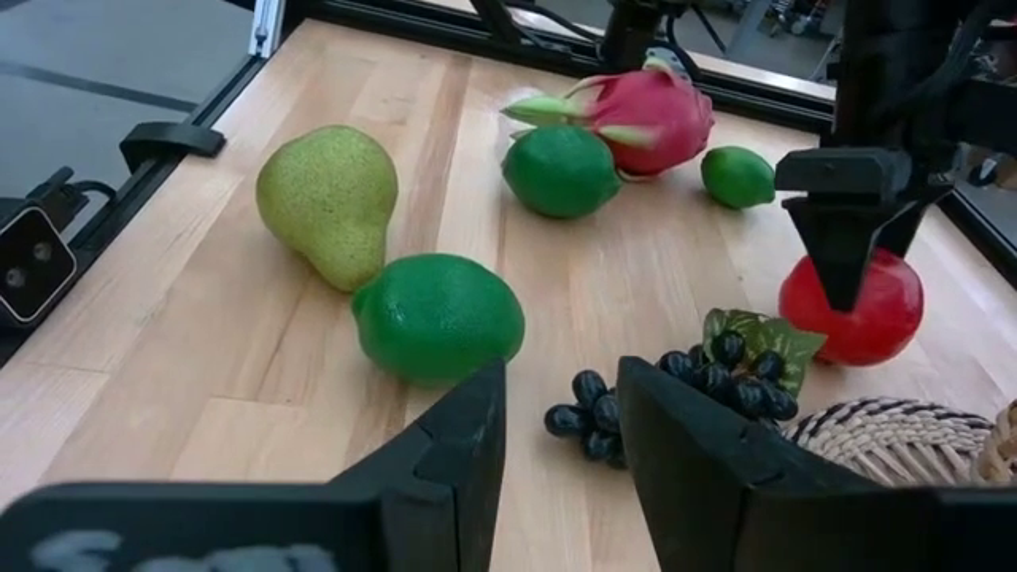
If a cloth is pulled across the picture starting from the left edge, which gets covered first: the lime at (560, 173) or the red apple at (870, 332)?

the lime

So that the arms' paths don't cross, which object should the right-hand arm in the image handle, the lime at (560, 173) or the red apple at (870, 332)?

the red apple

